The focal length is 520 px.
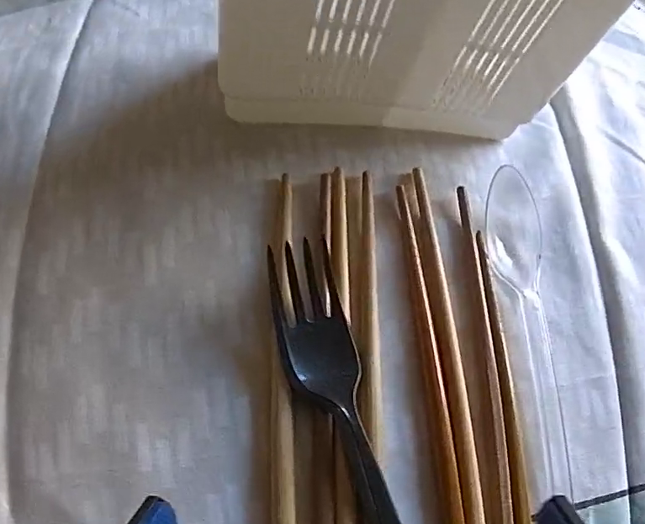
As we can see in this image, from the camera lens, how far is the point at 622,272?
0.699 feet

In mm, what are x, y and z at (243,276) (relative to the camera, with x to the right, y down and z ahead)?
(-28, 5, 183)

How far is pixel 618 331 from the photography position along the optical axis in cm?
20.0

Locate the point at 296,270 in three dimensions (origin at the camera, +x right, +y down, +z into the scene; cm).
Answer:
(-0.9, 0.3, 18.1)

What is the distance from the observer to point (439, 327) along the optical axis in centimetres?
18.3

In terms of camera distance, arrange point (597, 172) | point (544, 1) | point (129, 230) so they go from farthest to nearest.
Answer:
point (597, 172) > point (129, 230) > point (544, 1)

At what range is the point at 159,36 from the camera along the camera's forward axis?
22.8cm

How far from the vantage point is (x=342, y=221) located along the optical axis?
19.3 cm

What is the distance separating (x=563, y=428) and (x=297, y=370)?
10.7 cm

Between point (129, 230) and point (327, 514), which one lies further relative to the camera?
point (129, 230)

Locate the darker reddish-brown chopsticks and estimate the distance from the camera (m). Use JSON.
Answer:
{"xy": [473, 457], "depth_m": 0.164}

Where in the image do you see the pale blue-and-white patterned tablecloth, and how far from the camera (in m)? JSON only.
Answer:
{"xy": [23, 238], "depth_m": 0.176}

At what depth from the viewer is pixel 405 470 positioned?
16.3cm

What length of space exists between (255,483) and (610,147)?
0.242 m

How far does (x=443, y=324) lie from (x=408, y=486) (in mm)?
59

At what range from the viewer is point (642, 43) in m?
0.312

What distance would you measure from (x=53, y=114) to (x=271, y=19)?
0.360 ft

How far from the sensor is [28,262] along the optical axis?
0.173 meters

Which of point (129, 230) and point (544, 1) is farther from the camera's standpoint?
point (129, 230)

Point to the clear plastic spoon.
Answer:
(516,238)

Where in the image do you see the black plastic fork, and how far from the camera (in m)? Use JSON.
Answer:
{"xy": [335, 373], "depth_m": 0.164}

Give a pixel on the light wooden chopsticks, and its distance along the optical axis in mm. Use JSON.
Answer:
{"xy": [346, 494], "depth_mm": 153}
